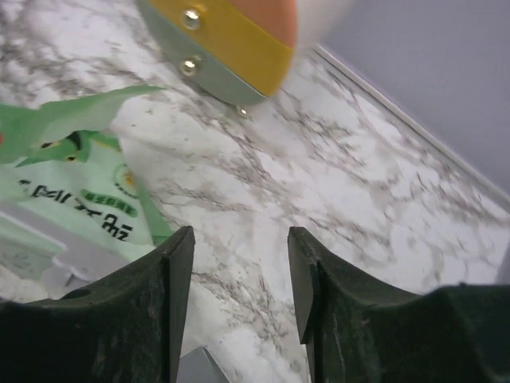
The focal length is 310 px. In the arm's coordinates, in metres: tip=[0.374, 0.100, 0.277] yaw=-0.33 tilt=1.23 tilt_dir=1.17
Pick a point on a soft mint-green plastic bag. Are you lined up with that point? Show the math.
Soft mint-green plastic bag: pixel (64, 171)
Going straight down, the gripper lands at: (206, 276)
Error right in the image ≈ -0.136 m
Error up in the image ≈ 0.079 m
Image right, in the arm's axes = (cos(yaw), sin(yaw)) = (cos(-0.33), sin(-0.33)) = (0.946, -0.324)
Image up, in the arm's axes = (-sin(yaw), cos(yaw)) = (0.324, 0.946)
Move = error right × image right + error up × image up = -0.136 × (0.946, -0.324) + 0.079 × (0.324, 0.946) = (-0.103, 0.119) m
Target = tip + move = (0.374, 0.100) + (-0.103, 0.119) = (0.271, 0.219) m
Length of the move = √((-0.103)² + 0.119²) = 0.157 m
Lined up (within 0.02 m)? 0.157 ≥ 0.02, so no
